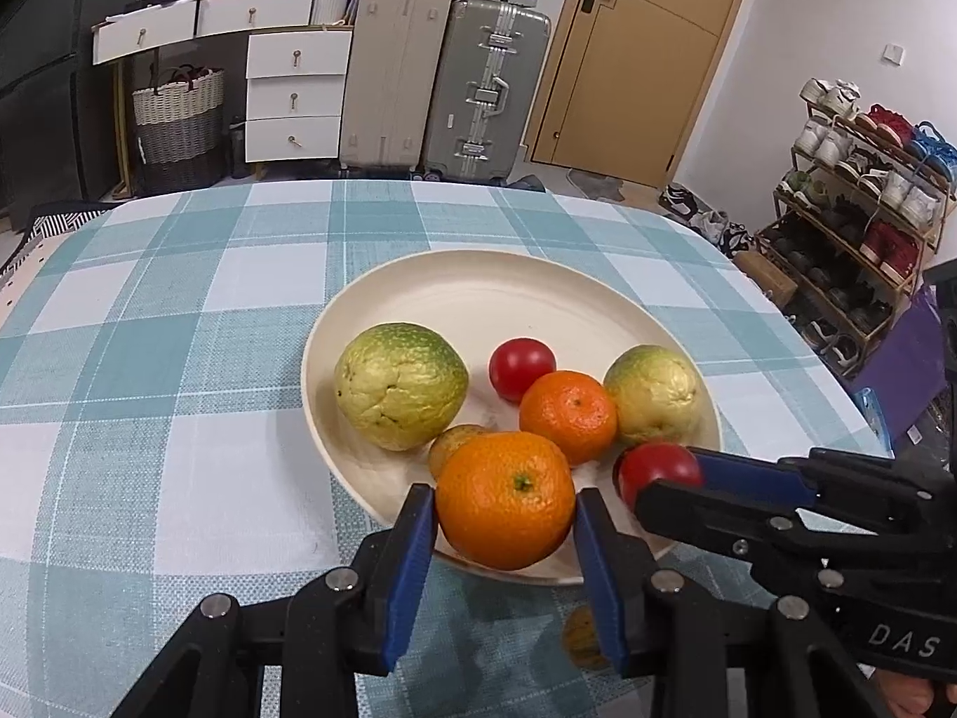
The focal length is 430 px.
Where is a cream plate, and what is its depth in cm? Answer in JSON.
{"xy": [517, 291], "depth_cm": 29.2}
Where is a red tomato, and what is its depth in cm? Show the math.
Position in the image: (522, 368)
Edges: (494, 388), (543, 343)
Size in the image = √((543 - 494)² + (388 - 343)²) = 67 px
True size ≈ 3.4 cm
Depth = focal length · true size / size in the image = 430 · 3.4 / 67 = 21.8 cm
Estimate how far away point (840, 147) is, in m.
1.121
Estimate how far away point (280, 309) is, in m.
0.244
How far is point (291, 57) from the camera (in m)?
1.025
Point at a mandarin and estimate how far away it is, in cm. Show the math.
Position in the image: (567, 414)
Edges: (531, 385), (612, 444)
Size in the image = √((612 - 531)² + (444 - 385)²) = 100 px
True size ≈ 4.6 cm
Depth = focal length · true size / size in the image = 430 · 4.6 / 100 = 19.8 cm
